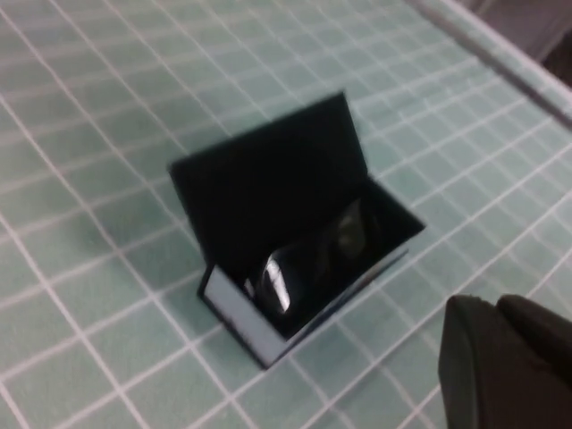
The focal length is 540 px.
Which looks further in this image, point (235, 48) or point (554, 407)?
point (235, 48)

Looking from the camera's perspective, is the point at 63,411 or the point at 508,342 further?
the point at 63,411

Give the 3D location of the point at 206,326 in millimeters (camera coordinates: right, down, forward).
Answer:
(-45, 63, 321)

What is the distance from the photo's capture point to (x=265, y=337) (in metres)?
0.303

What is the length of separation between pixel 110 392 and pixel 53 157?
0.164 m

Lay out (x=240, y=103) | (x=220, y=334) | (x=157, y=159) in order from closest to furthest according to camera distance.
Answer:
(x=220, y=334)
(x=157, y=159)
(x=240, y=103)

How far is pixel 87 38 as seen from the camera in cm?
43.4

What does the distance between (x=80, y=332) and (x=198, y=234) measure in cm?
8.3

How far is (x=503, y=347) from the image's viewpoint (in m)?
0.088

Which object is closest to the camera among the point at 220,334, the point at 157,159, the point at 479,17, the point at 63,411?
the point at 63,411

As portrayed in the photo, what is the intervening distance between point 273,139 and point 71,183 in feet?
0.444

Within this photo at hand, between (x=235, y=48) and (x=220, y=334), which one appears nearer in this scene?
(x=220, y=334)

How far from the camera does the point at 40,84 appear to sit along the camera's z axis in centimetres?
39.1

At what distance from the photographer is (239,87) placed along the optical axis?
0.454m

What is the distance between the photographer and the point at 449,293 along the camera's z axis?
39.1cm

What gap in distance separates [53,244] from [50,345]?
64 millimetres

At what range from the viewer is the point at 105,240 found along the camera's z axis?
0.339 metres

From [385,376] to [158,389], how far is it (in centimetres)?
13.5

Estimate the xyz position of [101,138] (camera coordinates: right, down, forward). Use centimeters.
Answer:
(-12.7, -5.9, 38.1)

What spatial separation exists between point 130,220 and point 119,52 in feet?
0.525

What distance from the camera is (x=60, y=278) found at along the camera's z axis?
1.029 ft

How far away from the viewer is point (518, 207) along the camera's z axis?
47.8 cm

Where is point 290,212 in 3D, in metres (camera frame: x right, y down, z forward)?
(0.005, -0.006, 0.342)
